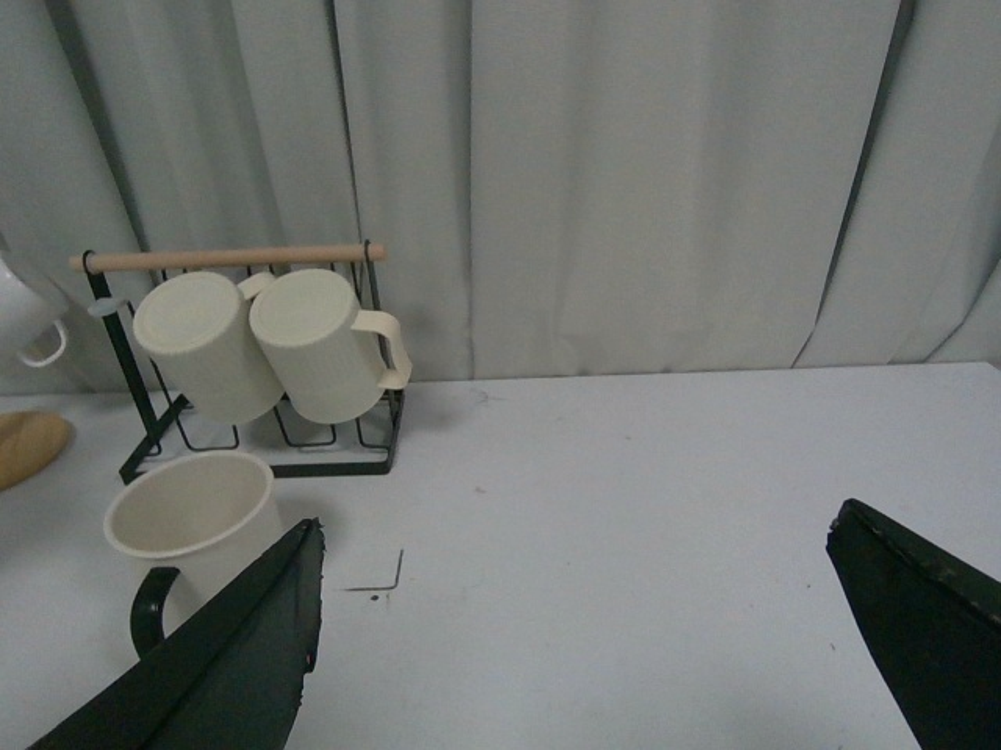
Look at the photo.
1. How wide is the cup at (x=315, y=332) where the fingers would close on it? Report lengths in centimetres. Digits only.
8.7
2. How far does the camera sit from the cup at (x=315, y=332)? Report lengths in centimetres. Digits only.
41.8
